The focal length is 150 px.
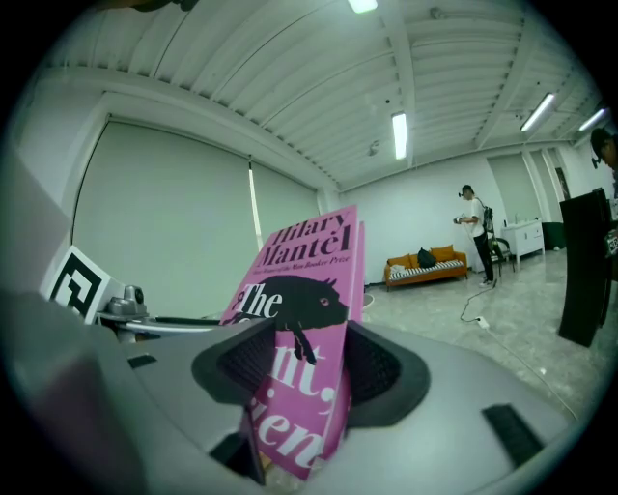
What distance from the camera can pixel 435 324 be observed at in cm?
127.9

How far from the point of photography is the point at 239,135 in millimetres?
1390

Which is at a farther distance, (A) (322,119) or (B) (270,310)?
(A) (322,119)

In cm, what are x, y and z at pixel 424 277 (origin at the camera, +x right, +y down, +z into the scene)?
(228.7, 57.4, 243.7)

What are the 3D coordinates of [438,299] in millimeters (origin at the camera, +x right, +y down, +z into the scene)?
(2063, 800, 1802)

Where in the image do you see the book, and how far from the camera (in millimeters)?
(307, 267), 126 millimeters

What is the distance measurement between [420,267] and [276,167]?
338.8 cm

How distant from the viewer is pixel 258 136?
4.992 feet

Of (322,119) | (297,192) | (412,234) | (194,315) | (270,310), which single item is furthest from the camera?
(412,234)

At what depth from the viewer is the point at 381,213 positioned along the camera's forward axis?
3.331 m

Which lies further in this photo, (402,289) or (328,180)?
(328,180)

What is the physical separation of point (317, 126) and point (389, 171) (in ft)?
7.344

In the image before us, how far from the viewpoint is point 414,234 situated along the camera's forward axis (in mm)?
2953

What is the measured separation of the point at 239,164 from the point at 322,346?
6.740 feet

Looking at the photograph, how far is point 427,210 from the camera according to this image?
2756 mm

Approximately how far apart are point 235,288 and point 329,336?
1451 mm

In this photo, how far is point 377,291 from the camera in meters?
3.123

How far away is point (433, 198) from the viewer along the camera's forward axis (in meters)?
2.655
